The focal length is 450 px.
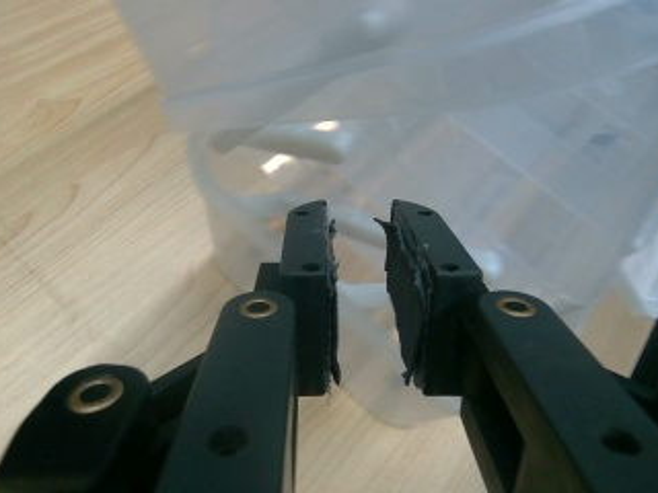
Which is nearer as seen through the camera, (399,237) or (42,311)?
(399,237)

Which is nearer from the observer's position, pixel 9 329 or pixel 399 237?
pixel 399 237

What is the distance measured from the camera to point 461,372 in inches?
3.39

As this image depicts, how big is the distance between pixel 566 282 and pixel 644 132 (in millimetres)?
200

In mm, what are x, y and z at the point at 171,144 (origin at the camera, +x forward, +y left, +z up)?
(322, 114, 74)

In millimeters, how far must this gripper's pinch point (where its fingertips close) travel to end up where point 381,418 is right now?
184

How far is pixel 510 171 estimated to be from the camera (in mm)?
366

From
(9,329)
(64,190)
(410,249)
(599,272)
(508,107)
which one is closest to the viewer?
(410,249)

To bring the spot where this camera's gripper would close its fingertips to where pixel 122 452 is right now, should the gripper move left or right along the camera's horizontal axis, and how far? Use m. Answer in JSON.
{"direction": "left", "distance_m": 0.029}

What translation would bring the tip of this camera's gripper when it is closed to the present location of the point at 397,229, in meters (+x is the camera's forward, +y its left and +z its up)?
(0.010, -0.014, 0.000)

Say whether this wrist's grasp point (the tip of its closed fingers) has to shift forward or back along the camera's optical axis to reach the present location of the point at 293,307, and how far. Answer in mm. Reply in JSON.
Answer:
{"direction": "back", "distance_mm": 31}

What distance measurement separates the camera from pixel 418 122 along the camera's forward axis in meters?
0.373

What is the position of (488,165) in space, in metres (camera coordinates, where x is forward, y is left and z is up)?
(0.365, -0.130, 0.066)

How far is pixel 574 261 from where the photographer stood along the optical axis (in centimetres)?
33.4

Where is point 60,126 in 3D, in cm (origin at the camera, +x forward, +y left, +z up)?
(31.3, 19.0, 8.5)

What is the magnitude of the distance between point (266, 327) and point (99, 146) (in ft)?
0.968

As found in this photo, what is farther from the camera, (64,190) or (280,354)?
(64,190)

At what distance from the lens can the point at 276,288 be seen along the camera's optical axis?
0.301 feet

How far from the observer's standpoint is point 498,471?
2.70 inches

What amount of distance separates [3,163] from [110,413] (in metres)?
0.312

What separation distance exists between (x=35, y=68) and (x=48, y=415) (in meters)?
0.369

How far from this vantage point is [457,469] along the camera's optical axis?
0.827ft

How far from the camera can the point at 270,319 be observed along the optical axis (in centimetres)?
7.4

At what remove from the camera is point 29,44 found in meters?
0.343

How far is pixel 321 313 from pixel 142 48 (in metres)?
0.344

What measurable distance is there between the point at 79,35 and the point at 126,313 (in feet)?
0.798

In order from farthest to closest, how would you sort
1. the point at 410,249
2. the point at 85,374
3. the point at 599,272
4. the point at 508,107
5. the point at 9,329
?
the point at 508,107
the point at 599,272
the point at 9,329
the point at 410,249
the point at 85,374
